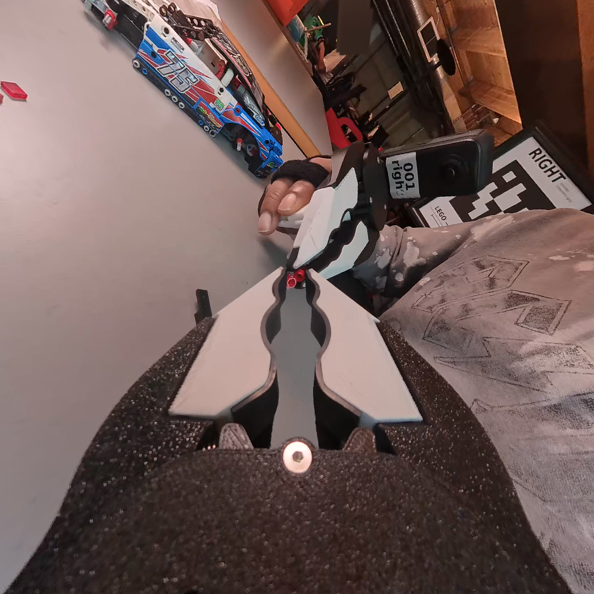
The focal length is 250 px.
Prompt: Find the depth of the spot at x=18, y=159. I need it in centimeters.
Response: 14.0 centimeters

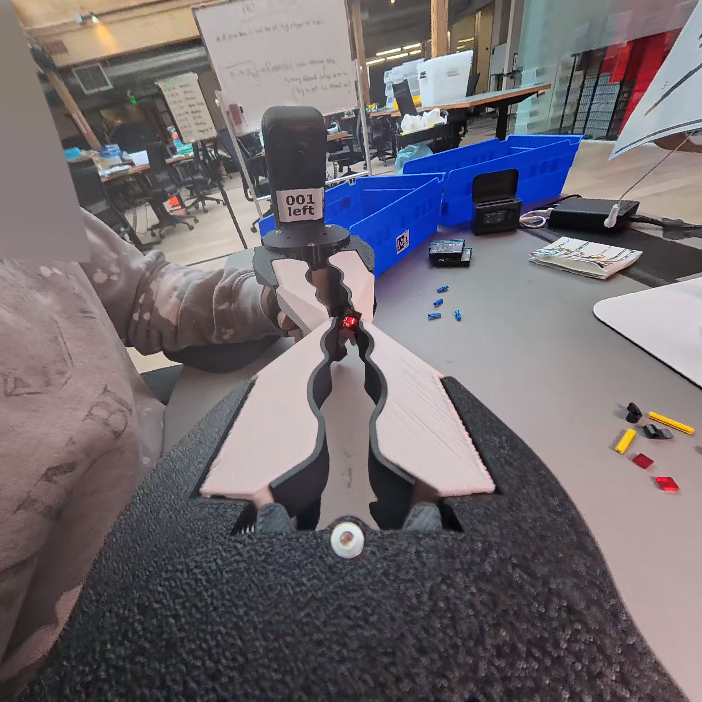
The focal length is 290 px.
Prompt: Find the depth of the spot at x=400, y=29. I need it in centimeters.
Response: 496.6 centimeters

